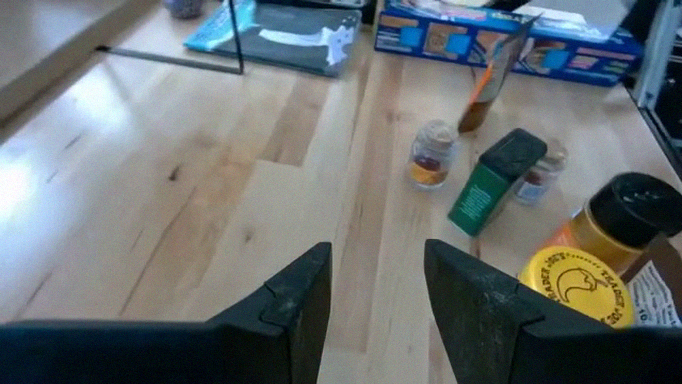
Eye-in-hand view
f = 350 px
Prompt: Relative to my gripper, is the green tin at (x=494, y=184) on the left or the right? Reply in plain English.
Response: I'm going with right.

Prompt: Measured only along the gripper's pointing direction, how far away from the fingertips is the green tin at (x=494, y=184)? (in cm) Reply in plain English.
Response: 15.1 centimetres in the pointing direction.

